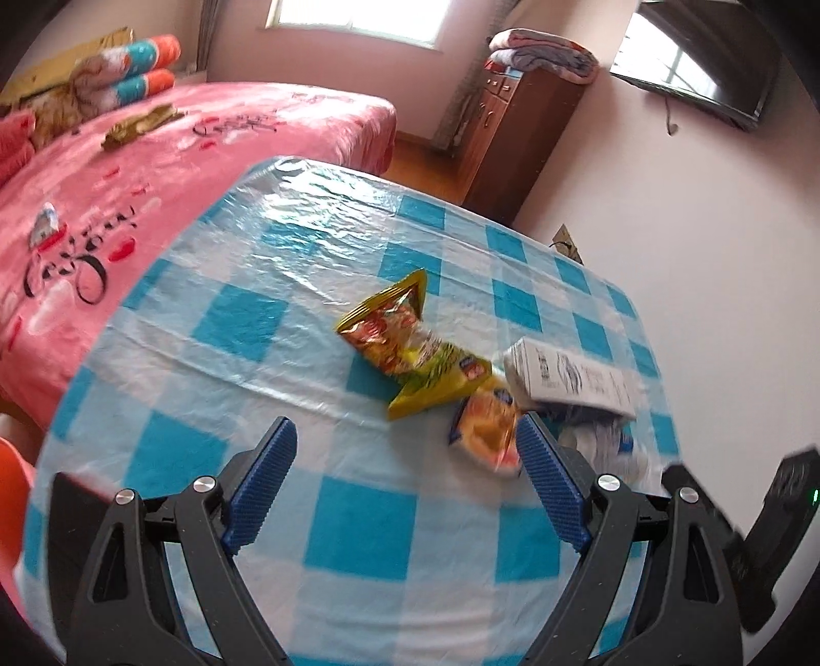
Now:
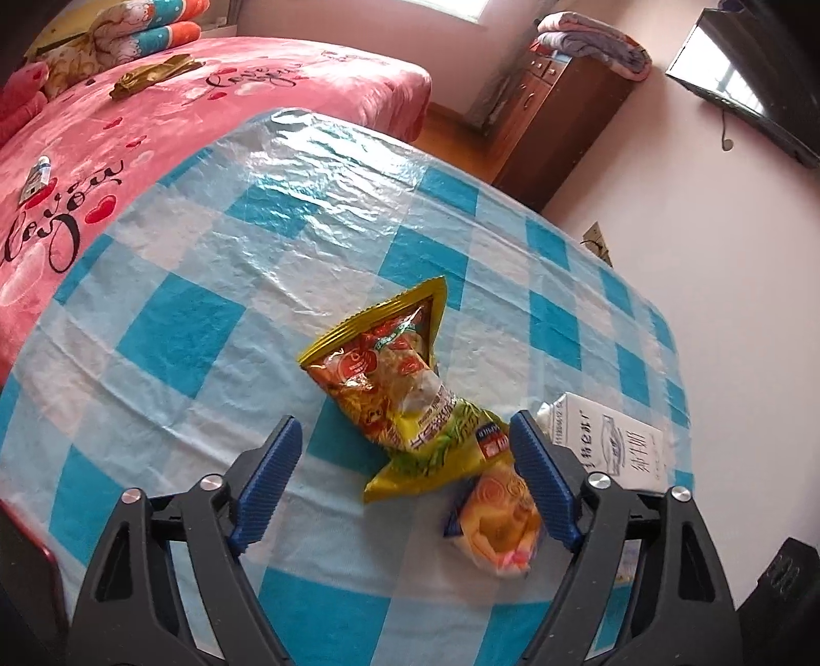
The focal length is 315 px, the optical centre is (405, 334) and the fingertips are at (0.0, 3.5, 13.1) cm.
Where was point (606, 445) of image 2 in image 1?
[562, 372]
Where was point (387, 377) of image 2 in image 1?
[395, 330]
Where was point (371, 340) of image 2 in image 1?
[381, 313]
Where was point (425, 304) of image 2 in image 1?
[413, 288]
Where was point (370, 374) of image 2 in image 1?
[383, 333]
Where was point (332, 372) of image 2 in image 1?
[358, 333]
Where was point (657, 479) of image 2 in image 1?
[619, 404]
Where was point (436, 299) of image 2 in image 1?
[420, 284]
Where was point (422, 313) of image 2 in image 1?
[411, 293]
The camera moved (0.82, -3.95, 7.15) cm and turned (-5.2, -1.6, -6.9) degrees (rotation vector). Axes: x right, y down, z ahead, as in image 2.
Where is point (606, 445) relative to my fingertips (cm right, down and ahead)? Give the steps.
In image 1: (562, 372)
Lens distortion: too large to triangulate
Estimated depth ≈ 14.6 cm
Right of the camera ≈ 11.6 cm
Down from the camera ≈ 6.4 cm
Offset = (right, down, depth) − fingertips = (11.6, 6.4, 14.6) − (0.0, 3.5, 13.1) = (11.6, 2.9, 1.5) cm
Would the fingertips close on that exact spot? no
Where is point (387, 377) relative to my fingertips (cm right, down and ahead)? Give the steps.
In image 1: (395, 330)
Lens distortion: small
Corrected for the turn = (395, 330) rotated by (5.2, 1.6, 6.9) degrees = (406, 301)
Disparity in y = 301 − 377 = -76 px
Pixels from centre = 301 − 334 = -33 px
Depth = (focal length × move down − pixels from centre × move ahead) ÷ disparity = (315 × (-3.95) − (-33) × 7.15) ÷ (-76) = (-1244.25 − (-235.95)) ÷ (-76) = -1008.3 ÷ (-76) = 13.3 cm
Right of the camera = (x − centre x) × depth ÷ focal length = (387 − 405) × 13.3 ÷ 315 = -0.8 cm
Down from the camera = (y − centre y) × depth ÷ focal length = (377 − 334) × 13.3 ÷ 315 = 1.8 cm
Offset = (right, down, depth) − fingertips = (-0.8, 1.8, 13.3) − (0.0, 3.5, 13.1) = (-0.8, -1.7, 0.2) cm
Would the fingertips close on that exact spot? maybe
